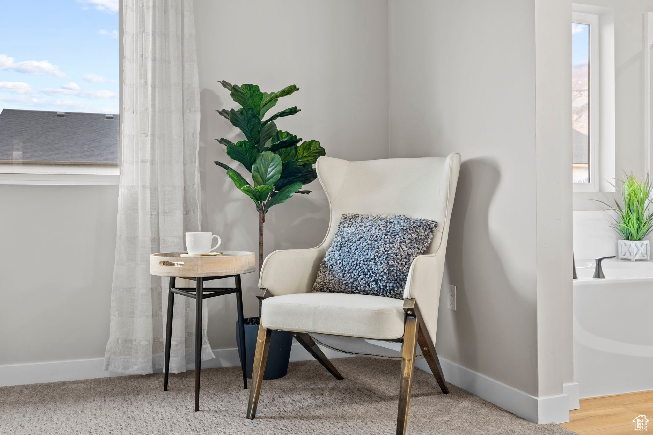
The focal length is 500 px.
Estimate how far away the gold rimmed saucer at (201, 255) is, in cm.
201.4
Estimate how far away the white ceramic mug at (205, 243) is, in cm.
202.3
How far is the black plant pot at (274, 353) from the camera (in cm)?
230.5
